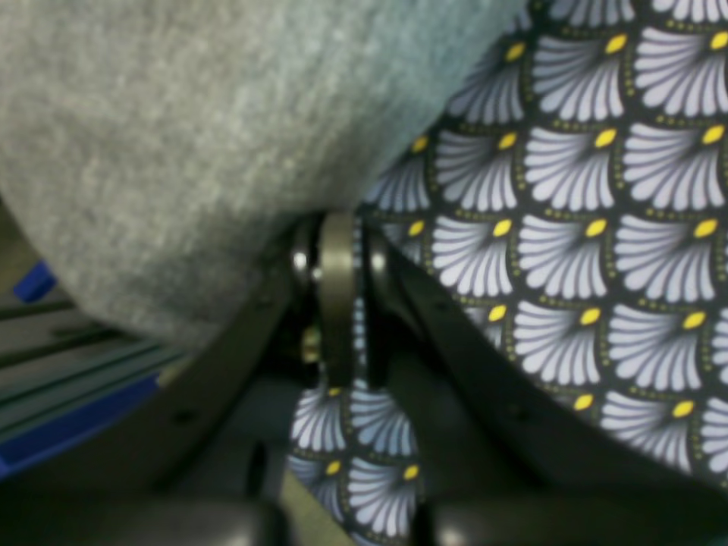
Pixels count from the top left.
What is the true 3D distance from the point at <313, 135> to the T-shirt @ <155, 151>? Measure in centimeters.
3.1

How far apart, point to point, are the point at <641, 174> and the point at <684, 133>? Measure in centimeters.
1.6

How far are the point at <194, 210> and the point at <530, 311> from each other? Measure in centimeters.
10.5

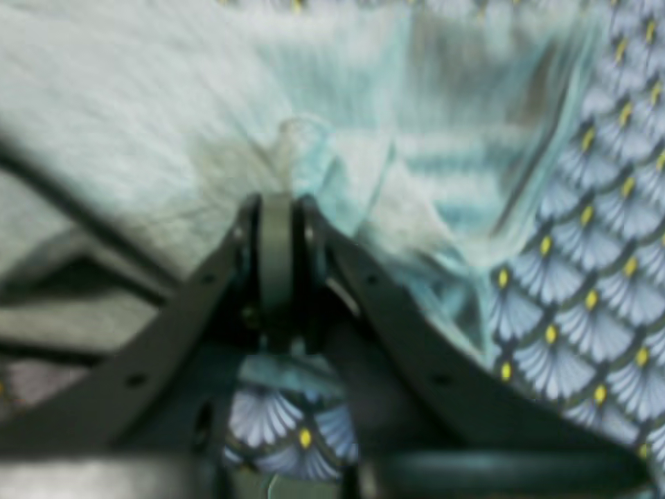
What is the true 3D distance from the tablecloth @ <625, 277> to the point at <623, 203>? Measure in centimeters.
3.5

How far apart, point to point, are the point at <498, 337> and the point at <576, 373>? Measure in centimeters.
3.5

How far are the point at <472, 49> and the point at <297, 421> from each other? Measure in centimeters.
16.2

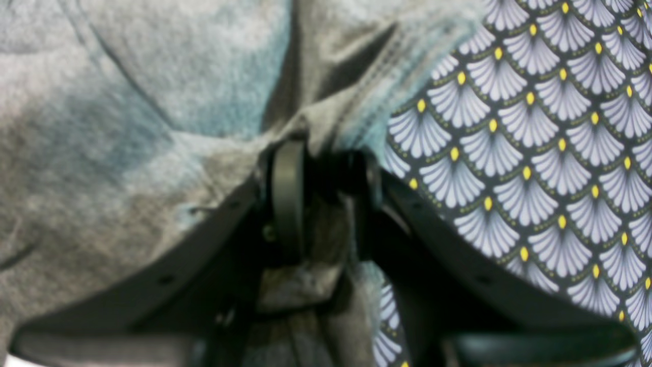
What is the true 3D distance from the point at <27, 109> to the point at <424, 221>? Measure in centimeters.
13.2

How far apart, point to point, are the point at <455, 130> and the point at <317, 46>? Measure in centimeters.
7.7

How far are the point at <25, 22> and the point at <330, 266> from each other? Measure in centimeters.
14.5

